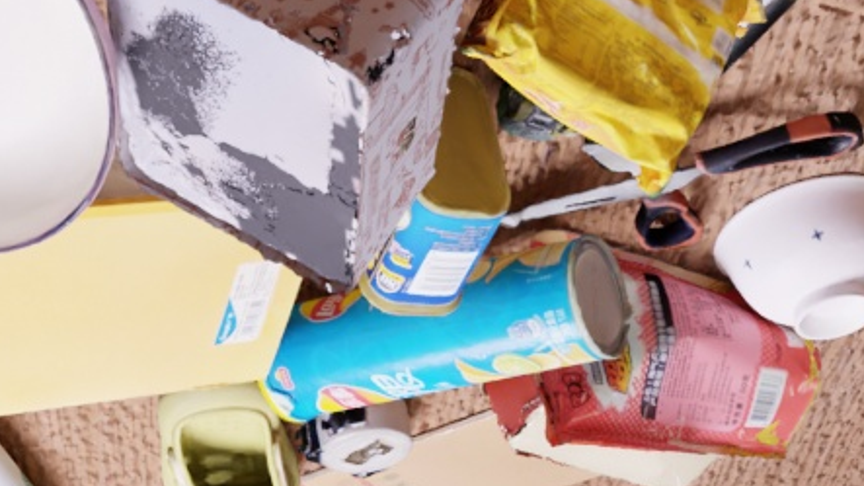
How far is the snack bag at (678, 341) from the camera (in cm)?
108.5
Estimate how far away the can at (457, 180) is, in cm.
90.5
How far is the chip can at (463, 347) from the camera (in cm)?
101.3
